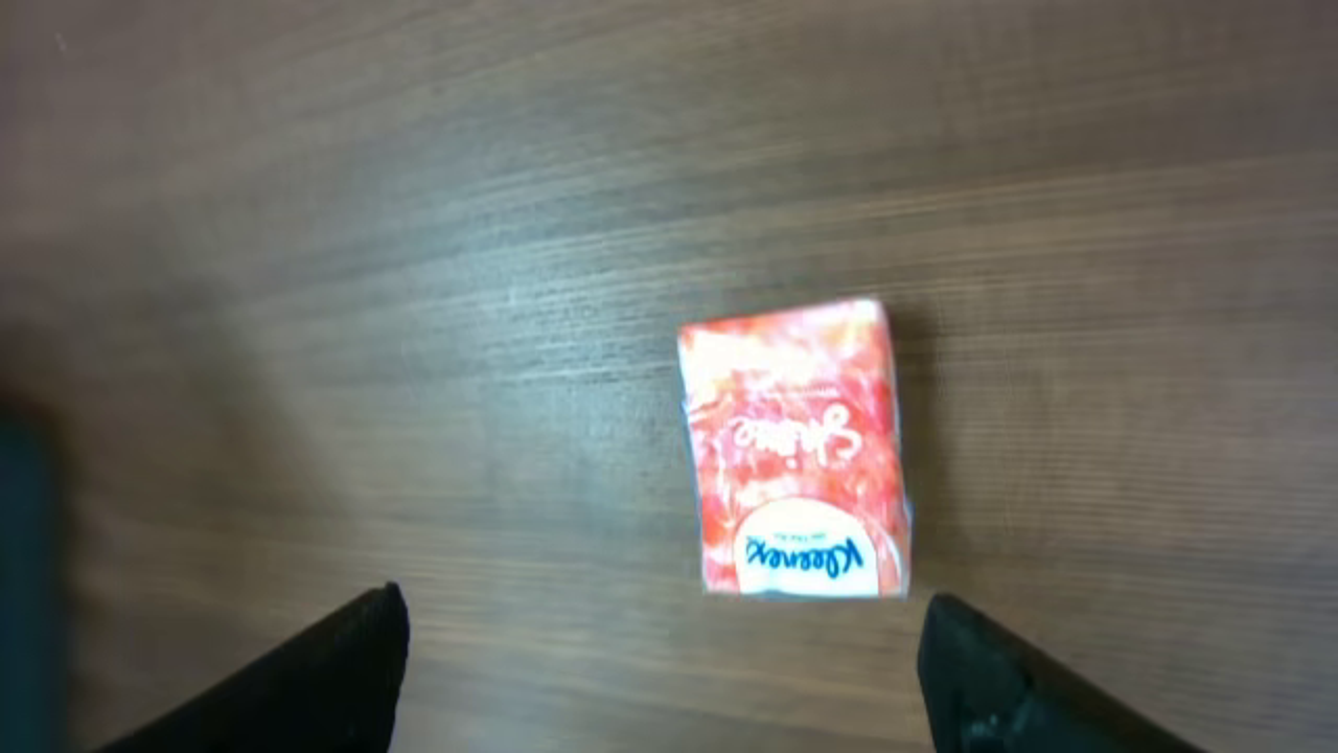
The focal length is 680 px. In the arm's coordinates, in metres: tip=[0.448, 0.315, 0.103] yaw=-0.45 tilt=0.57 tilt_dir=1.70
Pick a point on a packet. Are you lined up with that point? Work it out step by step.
Packet: pixel (787, 369)
Spot straight below the gripper: (774, 523)
Gap right in the picture ≈ 0.004 m
Gap up in the picture ≈ 0.040 m
Picture right, in the arm's axes = (cos(yaw), sin(yaw)) = (cos(-0.45), sin(-0.45)) = (0.900, -0.435)
Picture up, in the arm's axes = (-sin(yaw), cos(yaw)) = (0.435, 0.900)
Move = gap right × picture right + gap up × picture up = 0.004 × (0.900, -0.435) + 0.040 × (0.435, 0.900) = (0.021, 0.034) m
New position = tip + move = (0.448, 0.315) + (0.021, 0.034) = (0.469, 0.349) m
Length of the move = √(0.021² + 0.034²) = 0.040 m
Lined up (within 0.02 m)? 0.040 ≥ 0.02, so no
